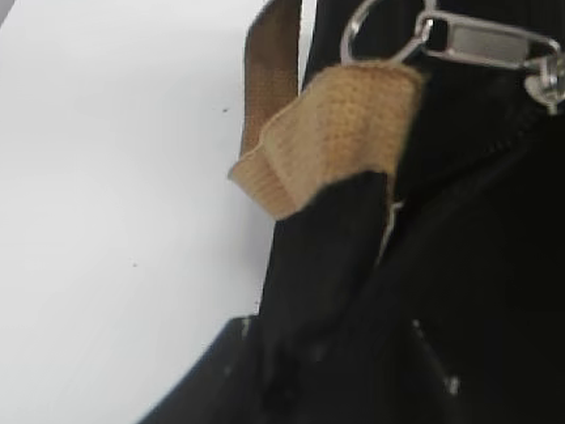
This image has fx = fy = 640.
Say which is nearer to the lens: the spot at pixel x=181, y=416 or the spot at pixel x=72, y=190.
The spot at pixel x=181, y=416, by the look of it.
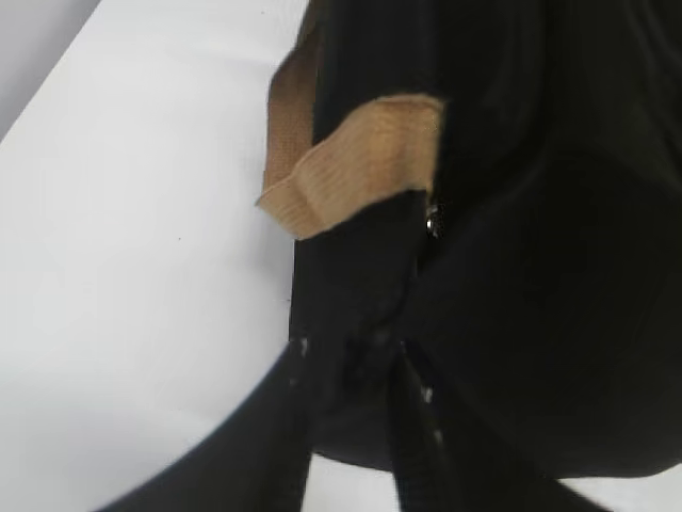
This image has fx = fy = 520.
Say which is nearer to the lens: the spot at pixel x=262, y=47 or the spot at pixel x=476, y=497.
The spot at pixel x=476, y=497, by the look of it.
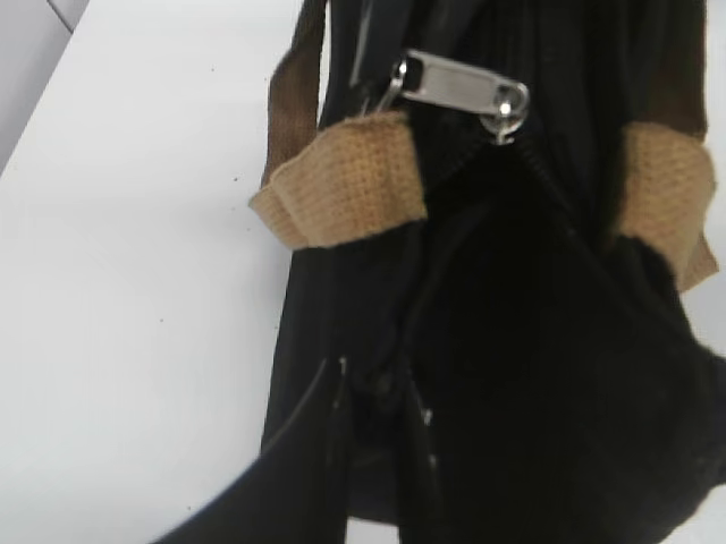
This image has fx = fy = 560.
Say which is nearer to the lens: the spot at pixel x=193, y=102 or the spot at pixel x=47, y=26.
The spot at pixel x=193, y=102, by the look of it.
